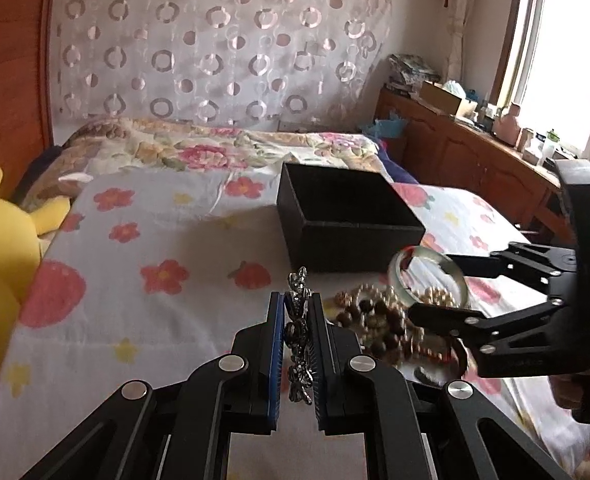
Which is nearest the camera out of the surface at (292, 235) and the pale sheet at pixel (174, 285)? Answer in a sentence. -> The nearer one is the pale sheet at pixel (174, 285).
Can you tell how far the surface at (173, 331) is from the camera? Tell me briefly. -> 21.8 cm, roughly.
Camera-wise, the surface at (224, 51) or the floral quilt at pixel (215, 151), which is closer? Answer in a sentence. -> The floral quilt at pixel (215, 151) is closer.
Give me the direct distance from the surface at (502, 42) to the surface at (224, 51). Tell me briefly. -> Looks like 185.8 cm.
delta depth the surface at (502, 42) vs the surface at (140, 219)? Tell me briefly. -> About 113.4 cm further away.
